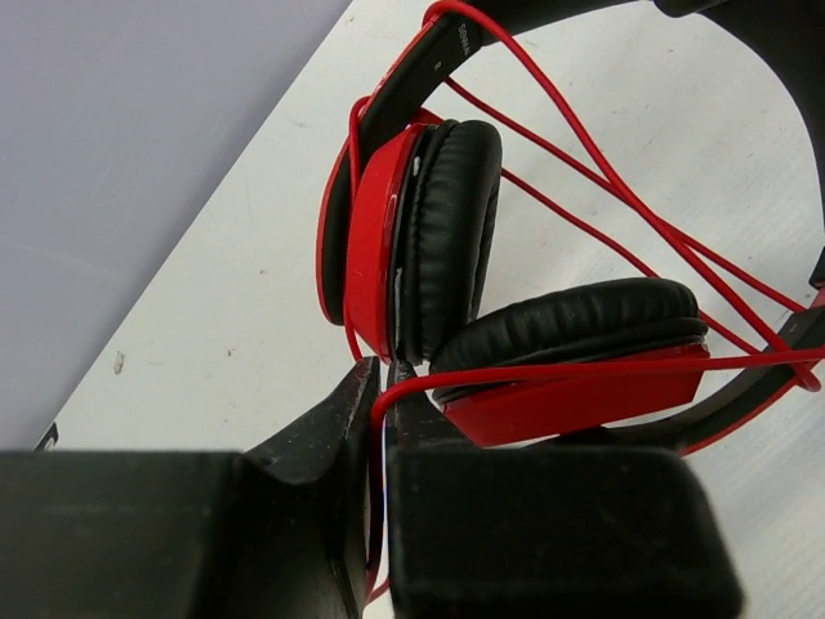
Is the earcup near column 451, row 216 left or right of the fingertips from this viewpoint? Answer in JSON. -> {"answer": "right"}
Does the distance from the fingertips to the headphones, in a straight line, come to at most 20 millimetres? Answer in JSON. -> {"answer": false}
